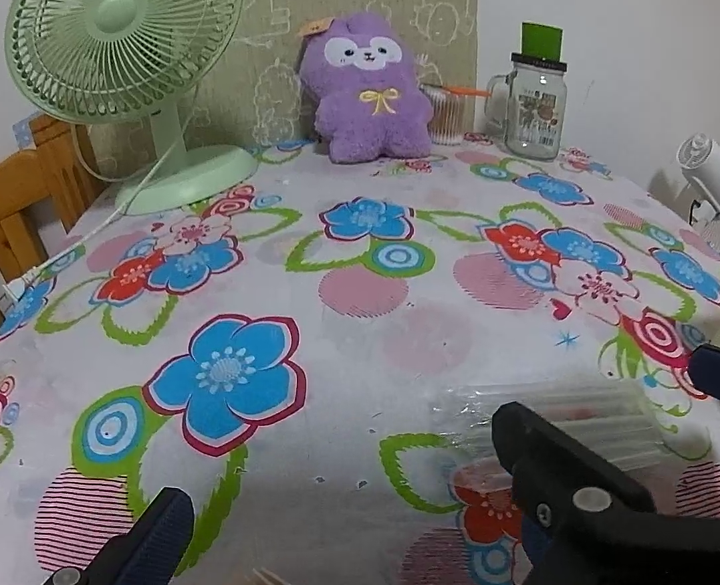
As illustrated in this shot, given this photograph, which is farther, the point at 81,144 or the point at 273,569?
the point at 81,144

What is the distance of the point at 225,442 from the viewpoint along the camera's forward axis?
0.16m

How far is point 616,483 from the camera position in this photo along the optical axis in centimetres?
5.7

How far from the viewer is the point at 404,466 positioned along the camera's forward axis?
0.496 ft

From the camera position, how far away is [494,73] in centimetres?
54.8

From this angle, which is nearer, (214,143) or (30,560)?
(30,560)

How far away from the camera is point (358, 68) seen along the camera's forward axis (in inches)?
16.59

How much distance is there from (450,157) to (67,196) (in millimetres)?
509

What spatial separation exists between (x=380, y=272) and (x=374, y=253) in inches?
1.00

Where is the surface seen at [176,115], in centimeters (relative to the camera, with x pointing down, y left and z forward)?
(-20.7, 19.8, 39.9)

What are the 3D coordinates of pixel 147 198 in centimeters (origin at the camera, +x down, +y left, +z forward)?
(-10.8, 21.9, 38.6)

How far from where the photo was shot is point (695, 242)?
0.33 m

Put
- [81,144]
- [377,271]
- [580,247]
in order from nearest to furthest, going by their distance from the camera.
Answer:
[377,271], [580,247], [81,144]

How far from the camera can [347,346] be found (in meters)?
0.21

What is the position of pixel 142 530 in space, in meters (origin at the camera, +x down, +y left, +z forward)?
(0.053, 0.051, 0.074)

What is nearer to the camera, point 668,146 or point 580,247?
point 580,247

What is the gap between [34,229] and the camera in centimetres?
49.6

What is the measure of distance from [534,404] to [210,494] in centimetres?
14.9

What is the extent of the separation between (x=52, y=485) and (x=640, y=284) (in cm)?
38.7

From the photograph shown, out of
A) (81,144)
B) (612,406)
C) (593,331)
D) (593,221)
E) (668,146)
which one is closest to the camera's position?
(612,406)

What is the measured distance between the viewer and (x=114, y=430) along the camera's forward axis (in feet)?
0.55

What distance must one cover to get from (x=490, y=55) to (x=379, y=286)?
49.5cm

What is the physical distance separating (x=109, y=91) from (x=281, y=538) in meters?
0.36
